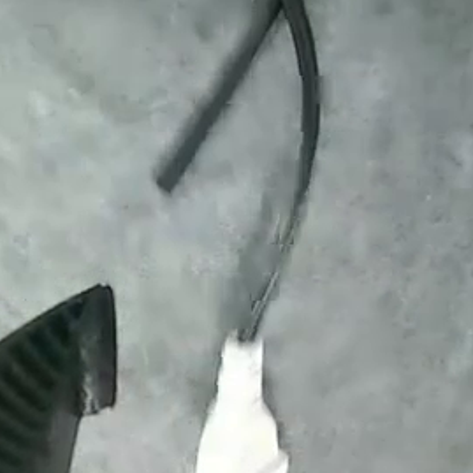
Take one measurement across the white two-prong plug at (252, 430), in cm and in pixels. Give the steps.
True span: about 1.9 cm
Edge pixels: (206, 418), (279, 438)
Span in the image = sqrt((279 - 206)^2 + (438 - 418)^2) = 76 px
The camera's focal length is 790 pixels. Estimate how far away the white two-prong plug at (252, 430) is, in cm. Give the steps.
Distance = focal length * true span / span in the image = 790 * 1.9 / 76 = 19.8 cm
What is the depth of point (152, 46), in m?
0.169
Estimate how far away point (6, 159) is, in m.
0.182
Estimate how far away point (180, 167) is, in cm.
17.7
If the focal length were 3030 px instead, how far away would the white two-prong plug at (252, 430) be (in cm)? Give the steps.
Distance = focal length * true span / span in the image = 3030 * 1.9 / 76 = 75.8 cm
